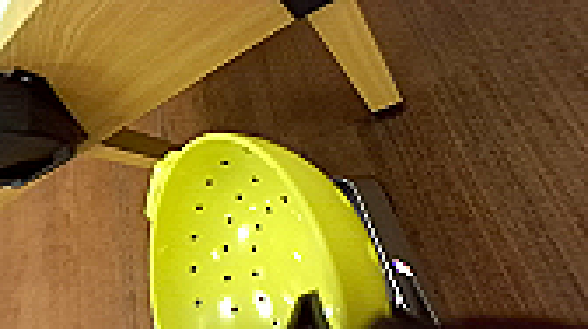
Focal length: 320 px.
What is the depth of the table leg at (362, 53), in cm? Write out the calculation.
Physical size ≈ 7.2 cm
Edges: (342, 64), (376, 47)
Size in pixels = √((376 − 342)² + (64 − 47)²) = 38 px
Depth = focal length × physical size ÷ size in pixels = 320 × 7.2 ÷ 38 = 60.6 cm
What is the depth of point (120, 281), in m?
1.440
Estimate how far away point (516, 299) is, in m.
0.661
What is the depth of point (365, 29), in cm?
56.5
